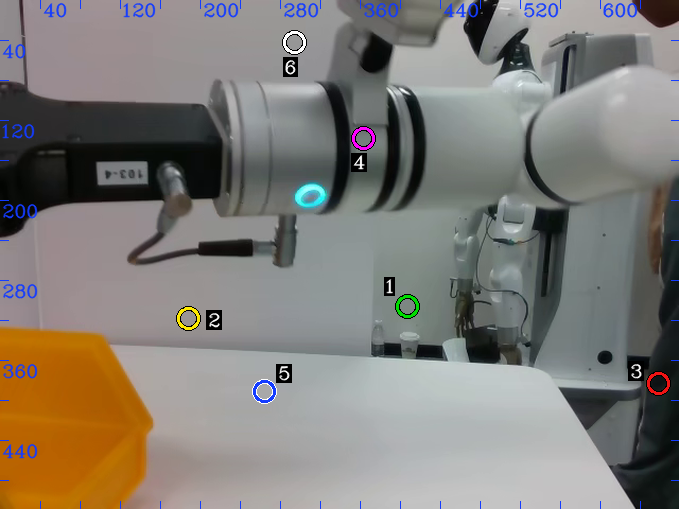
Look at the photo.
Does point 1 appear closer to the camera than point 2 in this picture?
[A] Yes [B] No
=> B
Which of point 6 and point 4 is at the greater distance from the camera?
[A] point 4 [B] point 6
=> B
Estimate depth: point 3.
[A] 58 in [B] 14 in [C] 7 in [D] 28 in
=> A
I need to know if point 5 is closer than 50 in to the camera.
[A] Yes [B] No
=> A
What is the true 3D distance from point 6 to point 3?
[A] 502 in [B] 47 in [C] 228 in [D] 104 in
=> B
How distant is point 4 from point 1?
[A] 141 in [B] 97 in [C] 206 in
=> B
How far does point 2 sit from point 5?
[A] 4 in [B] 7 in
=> B
